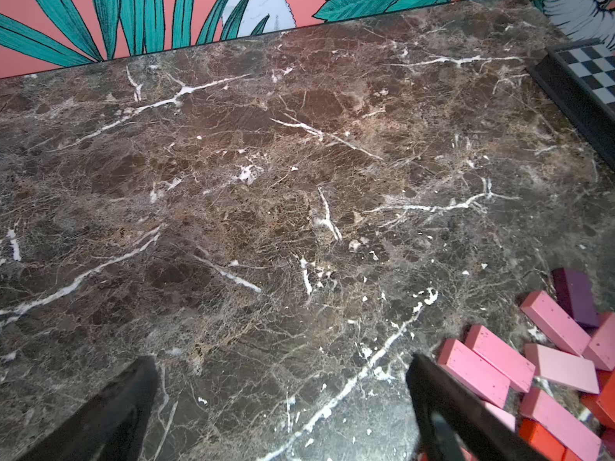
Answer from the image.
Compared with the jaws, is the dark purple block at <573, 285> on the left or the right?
right

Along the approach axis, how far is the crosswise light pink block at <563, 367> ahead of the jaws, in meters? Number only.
0.113

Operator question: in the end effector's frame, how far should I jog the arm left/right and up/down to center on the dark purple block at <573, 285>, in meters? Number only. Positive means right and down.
0.343, 0.114

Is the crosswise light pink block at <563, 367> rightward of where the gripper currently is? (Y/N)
Y

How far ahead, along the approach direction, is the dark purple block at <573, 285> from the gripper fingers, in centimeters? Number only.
17.8

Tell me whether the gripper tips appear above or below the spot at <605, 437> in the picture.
above

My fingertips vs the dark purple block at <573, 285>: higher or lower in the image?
lower

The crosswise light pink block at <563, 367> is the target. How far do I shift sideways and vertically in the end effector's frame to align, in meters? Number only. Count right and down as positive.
0.291, 0.160

